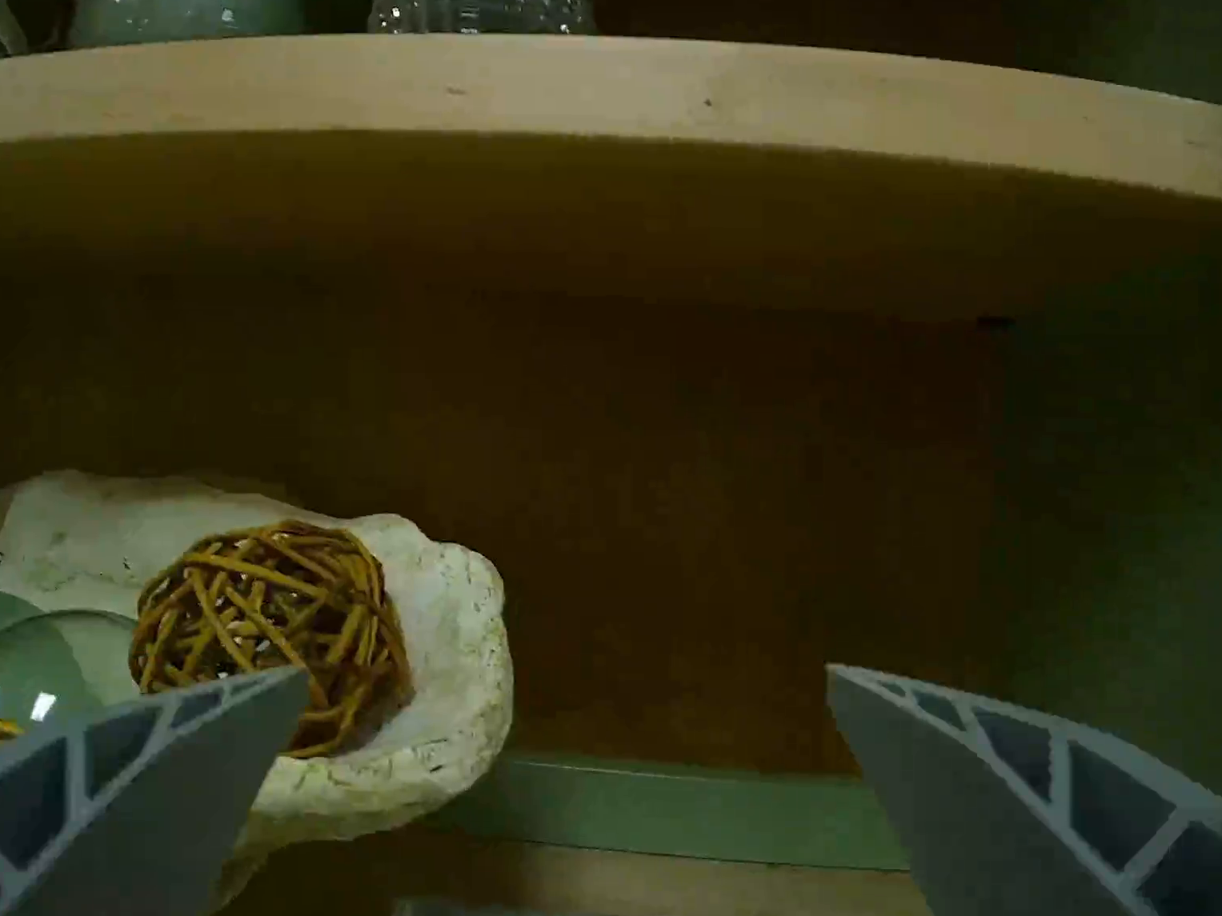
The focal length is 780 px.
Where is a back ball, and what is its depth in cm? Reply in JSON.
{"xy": [270, 622], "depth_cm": 21.9}
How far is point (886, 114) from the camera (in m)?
0.20
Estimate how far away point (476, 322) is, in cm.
48.3
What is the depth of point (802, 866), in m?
0.45
